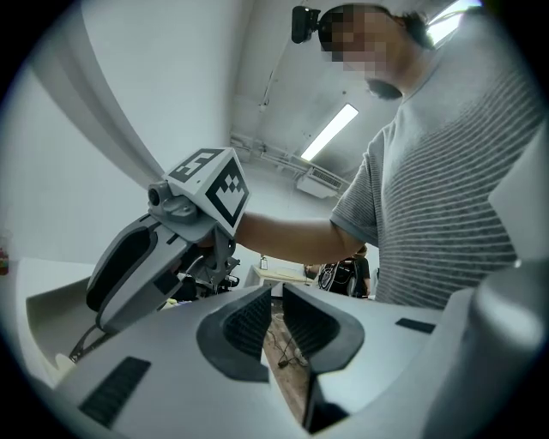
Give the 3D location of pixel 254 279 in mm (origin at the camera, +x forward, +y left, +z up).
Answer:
(2722, 475, -1394)

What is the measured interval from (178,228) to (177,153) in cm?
124.9

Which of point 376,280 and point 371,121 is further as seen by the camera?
point 376,280

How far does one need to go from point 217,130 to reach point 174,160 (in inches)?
38.55

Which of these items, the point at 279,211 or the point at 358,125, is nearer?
the point at 358,125

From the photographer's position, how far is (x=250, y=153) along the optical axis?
2.66 m

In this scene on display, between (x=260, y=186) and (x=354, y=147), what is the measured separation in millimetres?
2244

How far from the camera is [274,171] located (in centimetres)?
328.6

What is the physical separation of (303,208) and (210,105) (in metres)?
2.89

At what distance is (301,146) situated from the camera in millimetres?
2411

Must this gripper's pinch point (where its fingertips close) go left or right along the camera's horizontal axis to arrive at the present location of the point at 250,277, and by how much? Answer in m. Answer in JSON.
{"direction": "left", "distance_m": 0.574}

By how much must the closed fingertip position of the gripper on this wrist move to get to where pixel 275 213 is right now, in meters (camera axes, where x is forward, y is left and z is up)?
(3.013, 0.002, 0.173)

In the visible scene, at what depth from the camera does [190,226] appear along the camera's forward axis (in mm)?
92

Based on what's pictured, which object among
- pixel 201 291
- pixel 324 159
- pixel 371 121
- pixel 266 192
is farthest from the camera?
pixel 266 192

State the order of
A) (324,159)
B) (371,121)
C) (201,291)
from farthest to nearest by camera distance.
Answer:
(324,159)
(201,291)
(371,121)

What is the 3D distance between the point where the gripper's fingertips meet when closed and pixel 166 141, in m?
1.17

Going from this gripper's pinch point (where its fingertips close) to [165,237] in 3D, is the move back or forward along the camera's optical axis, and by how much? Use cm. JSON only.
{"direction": "back", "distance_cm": 2.6}

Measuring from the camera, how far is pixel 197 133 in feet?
3.54

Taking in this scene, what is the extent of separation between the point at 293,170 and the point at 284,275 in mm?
2364

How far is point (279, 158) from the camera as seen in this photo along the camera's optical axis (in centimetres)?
277.9

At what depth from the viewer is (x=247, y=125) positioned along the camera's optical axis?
2.02 m

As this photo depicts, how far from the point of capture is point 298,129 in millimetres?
2021

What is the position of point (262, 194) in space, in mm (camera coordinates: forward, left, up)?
(3101, 306, 579)

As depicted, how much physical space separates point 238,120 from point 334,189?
8.414 feet

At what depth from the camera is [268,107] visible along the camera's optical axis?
5.586ft

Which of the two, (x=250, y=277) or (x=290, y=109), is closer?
(x=290, y=109)

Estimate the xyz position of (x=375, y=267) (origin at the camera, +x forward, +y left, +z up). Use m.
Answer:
(3.638, -3.413, -1.687)
